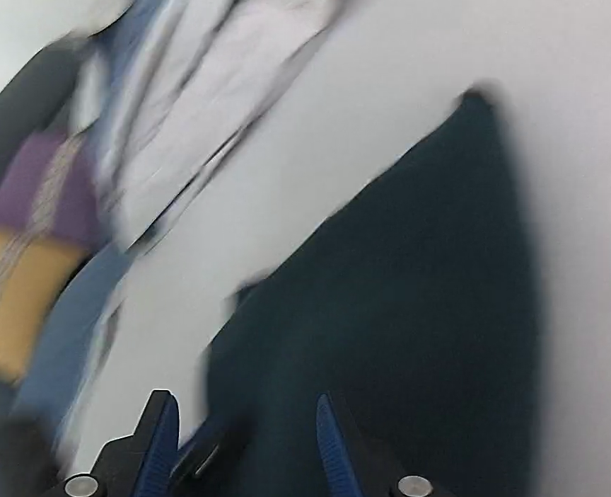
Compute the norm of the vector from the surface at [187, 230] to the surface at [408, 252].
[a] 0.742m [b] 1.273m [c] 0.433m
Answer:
c
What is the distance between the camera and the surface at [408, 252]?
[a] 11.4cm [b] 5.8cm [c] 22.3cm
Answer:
c
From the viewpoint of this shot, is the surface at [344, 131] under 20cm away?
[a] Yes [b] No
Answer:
b
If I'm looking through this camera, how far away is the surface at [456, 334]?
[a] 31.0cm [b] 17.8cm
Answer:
b
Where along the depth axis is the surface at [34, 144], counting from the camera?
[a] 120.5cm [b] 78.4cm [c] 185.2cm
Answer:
a
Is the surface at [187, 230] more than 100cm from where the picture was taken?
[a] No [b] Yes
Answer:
a
